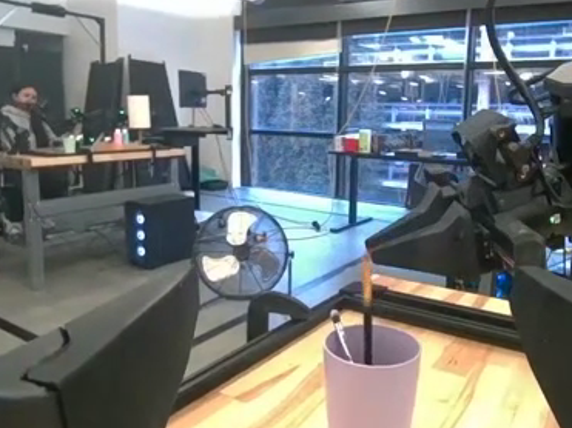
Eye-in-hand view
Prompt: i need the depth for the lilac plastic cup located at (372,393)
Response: approximately 36 centimetres

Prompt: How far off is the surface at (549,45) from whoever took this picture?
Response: approximately 420 centimetres

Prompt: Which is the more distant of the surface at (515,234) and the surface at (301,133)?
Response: the surface at (301,133)

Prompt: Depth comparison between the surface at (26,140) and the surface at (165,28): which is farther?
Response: the surface at (165,28)

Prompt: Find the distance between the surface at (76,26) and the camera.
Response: approximately 468 centimetres

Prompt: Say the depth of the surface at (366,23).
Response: approximately 503 centimetres

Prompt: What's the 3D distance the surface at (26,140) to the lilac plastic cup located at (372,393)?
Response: approximately 371 centimetres

